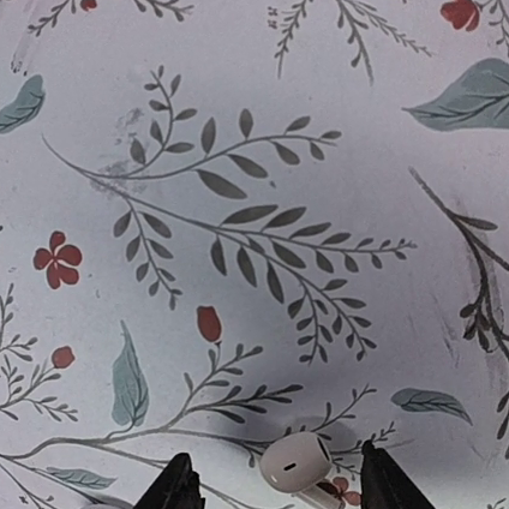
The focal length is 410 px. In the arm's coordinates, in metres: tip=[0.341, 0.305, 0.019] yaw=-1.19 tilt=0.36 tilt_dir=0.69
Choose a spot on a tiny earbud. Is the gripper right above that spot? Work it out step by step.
Tiny earbud: at (294, 463)
Going straight down, the gripper lands at: (280, 464)
Offset right in the image: about 0.004 m
Offset up in the image: about 0.001 m
Image right, in the arm's axes = (cos(yaw), sin(yaw)) = (cos(-1.19), sin(-1.19)) = (0.372, -0.928)
Image up, in the arm's axes = (-sin(yaw), cos(yaw)) = (0.928, 0.372)
Move = offset right * image right + offset up * image up = 0.004 * (0.372, -0.928) + 0.001 * (0.928, 0.372) = (0.002, -0.003) m
New position = tip + move = (0.341, 0.305) + (0.002, -0.003) = (0.343, 0.302) m
Length of the move = sqrt(0.002^2 + (-0.003)^2) = 0.004 m
Lined up (within 0.02 m)? 0.004 < 0.02, so yes
